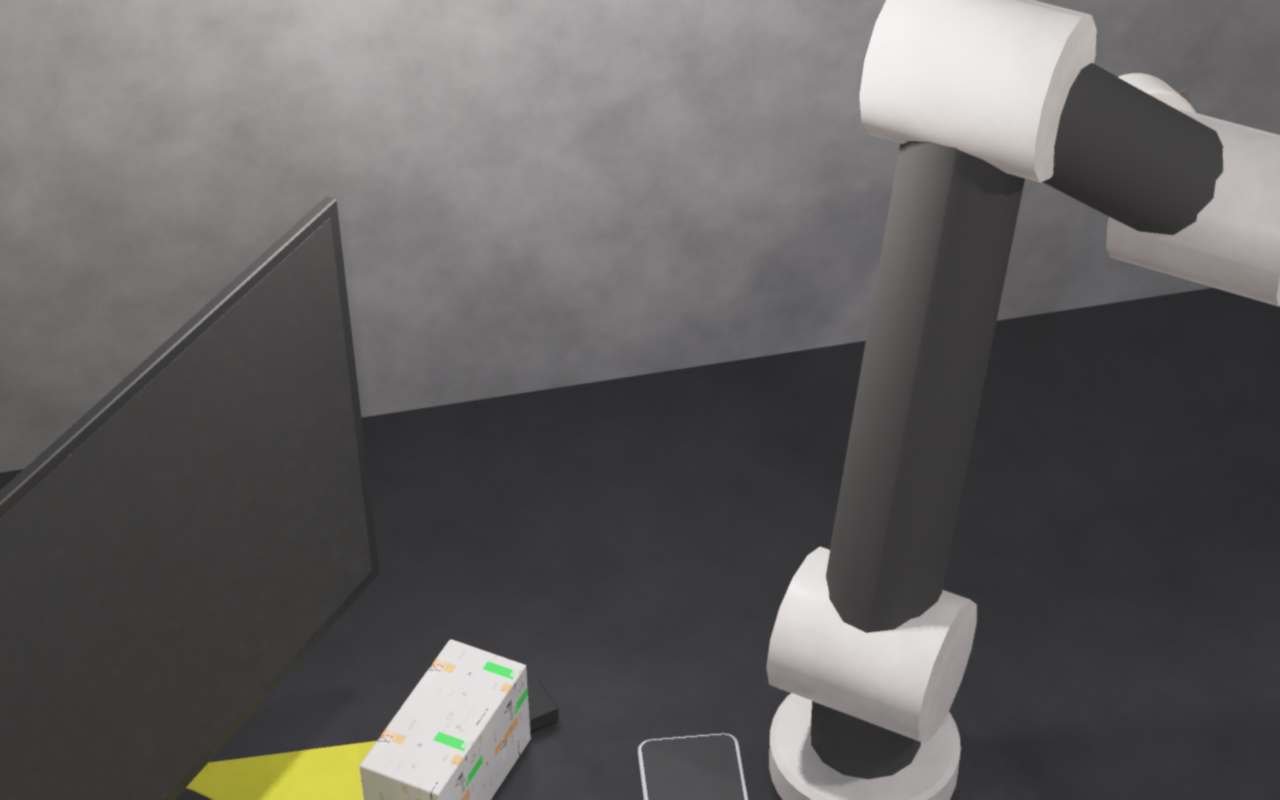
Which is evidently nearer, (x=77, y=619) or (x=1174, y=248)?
(x=77, y=619)

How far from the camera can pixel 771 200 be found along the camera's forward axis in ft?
6.580

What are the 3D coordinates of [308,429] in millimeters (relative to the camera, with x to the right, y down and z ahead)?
(-219, 20, 1591)

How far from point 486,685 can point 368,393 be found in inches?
16.09

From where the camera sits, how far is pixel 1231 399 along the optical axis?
2.066m

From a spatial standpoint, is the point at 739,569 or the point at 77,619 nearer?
the point at 77,619

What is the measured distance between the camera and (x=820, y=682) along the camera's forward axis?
1.644 m

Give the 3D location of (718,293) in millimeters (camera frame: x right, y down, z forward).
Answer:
(67, -91, 2058)

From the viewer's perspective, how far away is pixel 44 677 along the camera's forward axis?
1.411 m

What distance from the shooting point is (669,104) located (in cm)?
192.0

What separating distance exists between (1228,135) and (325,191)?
28.55 inches

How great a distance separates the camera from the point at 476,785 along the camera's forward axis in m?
1.704

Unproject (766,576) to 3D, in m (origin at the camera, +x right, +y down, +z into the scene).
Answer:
(0.100, 0.140, 1.911)

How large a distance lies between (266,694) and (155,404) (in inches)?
12.25

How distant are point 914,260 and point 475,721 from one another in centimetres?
46.3

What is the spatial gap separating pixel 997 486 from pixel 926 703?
400mm

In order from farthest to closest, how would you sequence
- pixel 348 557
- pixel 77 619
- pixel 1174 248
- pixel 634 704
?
pixel 634 704
pixel 348 557
pixel 1174 248
pixel 77 619

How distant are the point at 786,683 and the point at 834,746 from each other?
0.228ft

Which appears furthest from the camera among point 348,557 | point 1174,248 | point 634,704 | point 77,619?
point 634,704

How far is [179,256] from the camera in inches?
75.22

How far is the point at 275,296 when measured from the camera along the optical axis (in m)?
1.501

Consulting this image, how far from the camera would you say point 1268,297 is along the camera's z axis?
1.533 m

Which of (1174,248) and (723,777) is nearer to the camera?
(1174,248)
